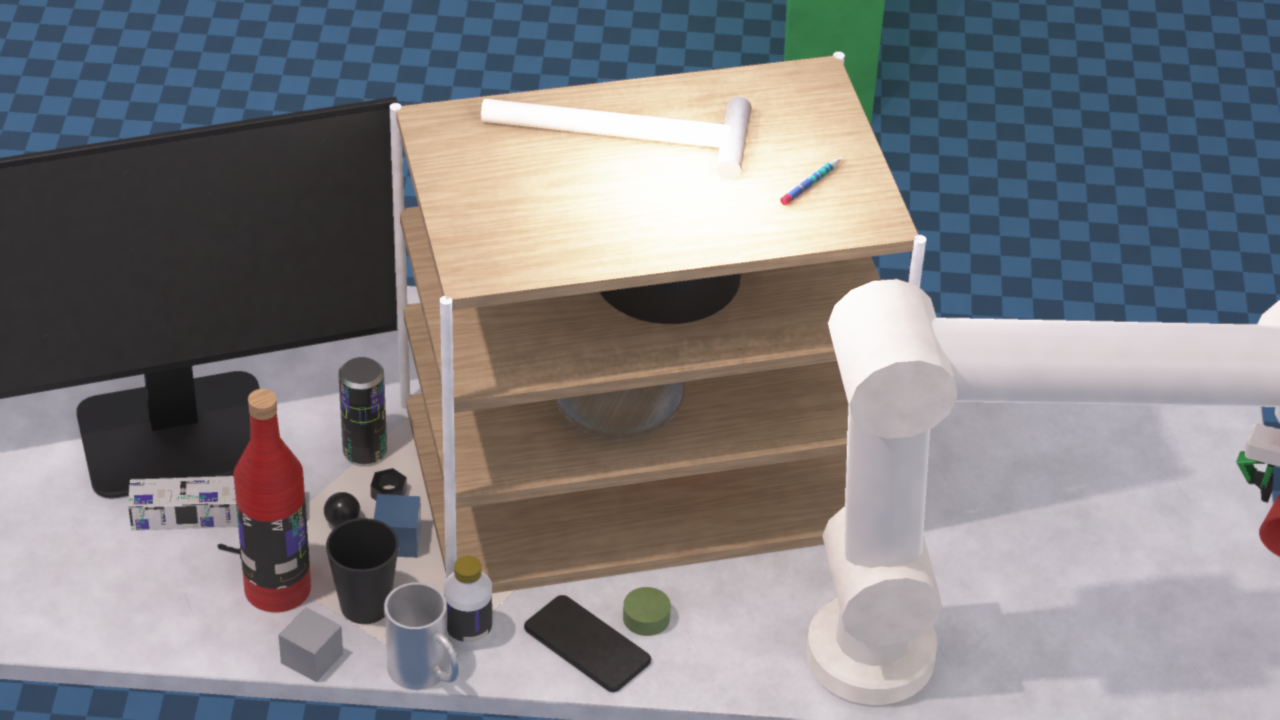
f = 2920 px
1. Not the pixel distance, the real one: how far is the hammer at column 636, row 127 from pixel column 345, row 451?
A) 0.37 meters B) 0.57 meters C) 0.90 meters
B) 0.57 meters
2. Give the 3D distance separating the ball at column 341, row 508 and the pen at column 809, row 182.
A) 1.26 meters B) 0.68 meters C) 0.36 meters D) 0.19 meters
B) 0.68 meters
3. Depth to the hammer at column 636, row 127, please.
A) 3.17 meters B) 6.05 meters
A) 3.17 meters
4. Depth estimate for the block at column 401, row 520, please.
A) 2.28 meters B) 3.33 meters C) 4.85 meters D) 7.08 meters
B) 3.33 meters
